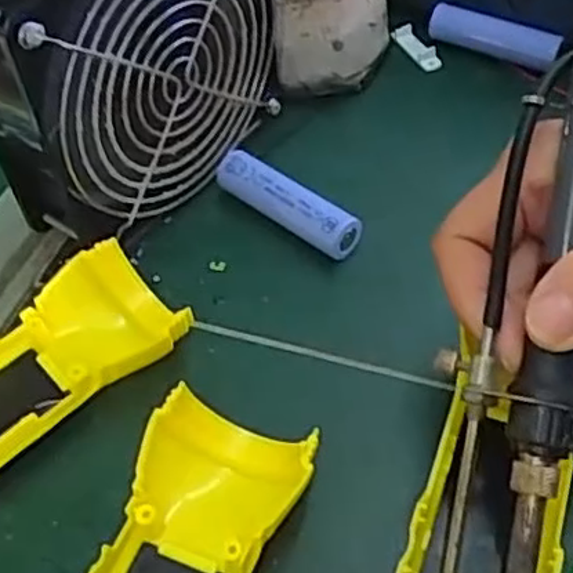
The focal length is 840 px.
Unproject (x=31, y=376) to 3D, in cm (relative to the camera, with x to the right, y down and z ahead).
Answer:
(-8.8, 3.1, 29.9)

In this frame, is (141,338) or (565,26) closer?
(141,338)

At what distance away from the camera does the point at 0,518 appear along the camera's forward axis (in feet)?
0.912

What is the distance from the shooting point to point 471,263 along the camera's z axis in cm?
24.4

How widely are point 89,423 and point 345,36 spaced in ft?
0.644

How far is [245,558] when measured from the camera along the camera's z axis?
23.9cm

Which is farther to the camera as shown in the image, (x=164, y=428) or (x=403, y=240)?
(x=403, y=240)

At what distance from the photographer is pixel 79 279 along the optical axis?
309 mm

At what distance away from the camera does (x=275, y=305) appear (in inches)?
12.53

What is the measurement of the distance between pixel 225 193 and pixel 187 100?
0.046m

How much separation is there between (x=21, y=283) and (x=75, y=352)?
0.052m

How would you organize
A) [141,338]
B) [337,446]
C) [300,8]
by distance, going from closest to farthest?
[337,446], [141,338], [300,8]

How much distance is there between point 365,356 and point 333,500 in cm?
5.6

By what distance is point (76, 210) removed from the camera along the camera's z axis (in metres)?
0.314

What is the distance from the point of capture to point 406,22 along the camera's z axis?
1.357 ft

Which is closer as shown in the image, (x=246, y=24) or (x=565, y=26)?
(x=246, y=24)

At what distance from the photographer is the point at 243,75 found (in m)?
0.343

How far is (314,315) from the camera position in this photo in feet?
1.034

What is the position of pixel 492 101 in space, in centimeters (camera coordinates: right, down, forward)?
(9.7, -8.7, 38.3)

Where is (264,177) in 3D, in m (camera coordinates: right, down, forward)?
(-0.009, -0.044, 0.336)

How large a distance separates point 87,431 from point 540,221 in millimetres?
166

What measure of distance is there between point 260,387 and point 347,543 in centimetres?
6.3

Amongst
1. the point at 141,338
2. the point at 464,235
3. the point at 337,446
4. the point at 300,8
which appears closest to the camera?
the point at 464,235
